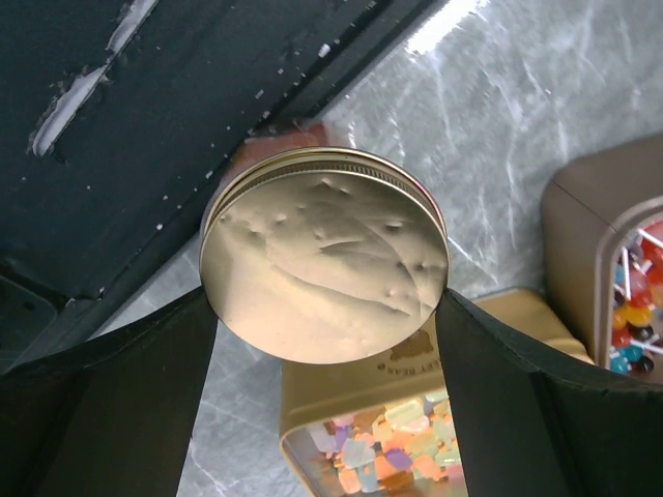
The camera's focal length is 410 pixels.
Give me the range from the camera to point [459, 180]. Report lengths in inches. 8.4in
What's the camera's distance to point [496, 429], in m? 0.090m
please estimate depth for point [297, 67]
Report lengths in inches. 7.0in
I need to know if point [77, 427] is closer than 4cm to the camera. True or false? False
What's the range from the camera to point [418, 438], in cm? 31.8cm
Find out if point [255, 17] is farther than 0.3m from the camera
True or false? False
